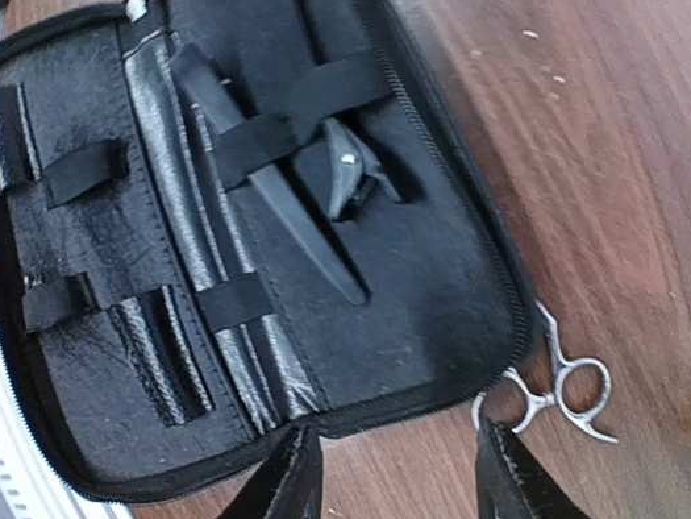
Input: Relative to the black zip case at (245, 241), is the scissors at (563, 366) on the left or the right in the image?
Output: right
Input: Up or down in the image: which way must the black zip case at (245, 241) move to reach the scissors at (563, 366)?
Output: down
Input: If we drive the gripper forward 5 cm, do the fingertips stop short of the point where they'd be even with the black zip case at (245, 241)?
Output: Yes
